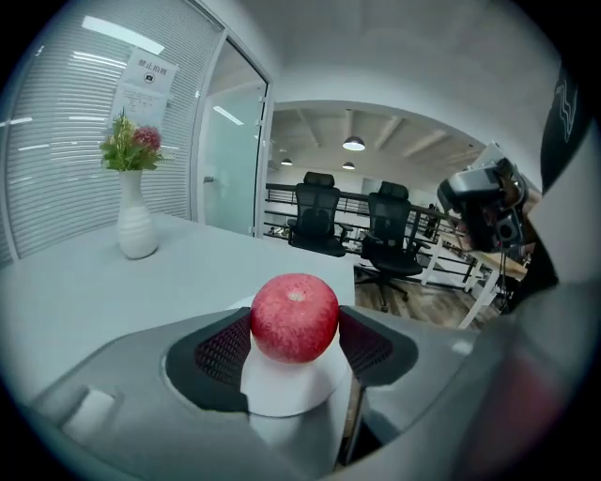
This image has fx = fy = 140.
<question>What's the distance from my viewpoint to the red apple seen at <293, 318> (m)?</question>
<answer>Maybe 0.075m.</answer>
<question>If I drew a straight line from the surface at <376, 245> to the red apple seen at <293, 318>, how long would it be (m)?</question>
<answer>roughly 1.588m</answer>
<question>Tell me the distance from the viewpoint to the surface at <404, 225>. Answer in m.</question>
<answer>1.355m or so.</answer>
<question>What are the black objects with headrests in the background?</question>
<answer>Office chairs</answer>
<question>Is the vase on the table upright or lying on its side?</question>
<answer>The vase is standing upright.</answer>
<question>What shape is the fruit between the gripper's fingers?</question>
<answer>The fruit is round.</answer>
